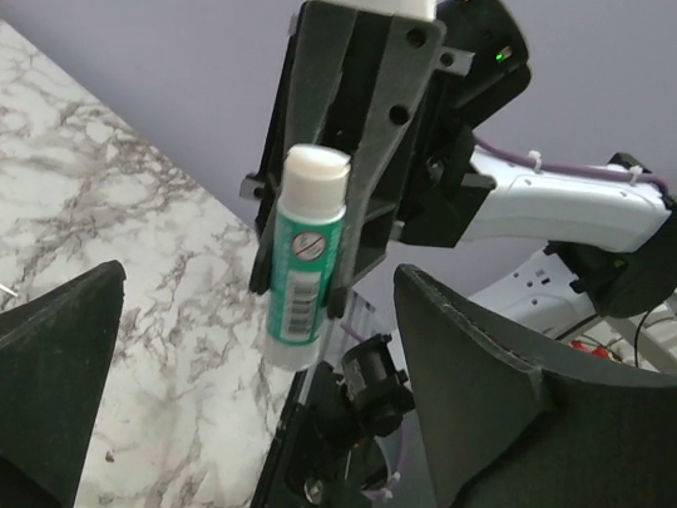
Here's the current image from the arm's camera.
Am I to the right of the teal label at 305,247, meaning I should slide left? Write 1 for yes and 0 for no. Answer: 0
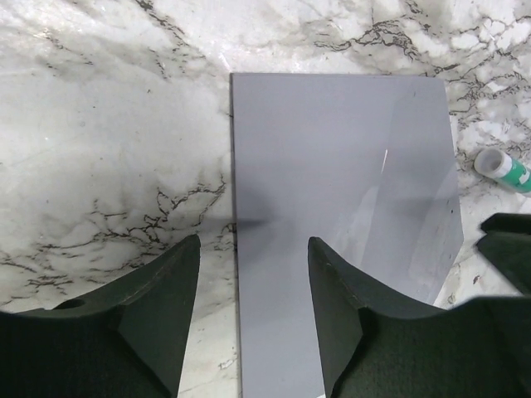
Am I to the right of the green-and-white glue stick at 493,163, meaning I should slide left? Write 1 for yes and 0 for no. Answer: 0
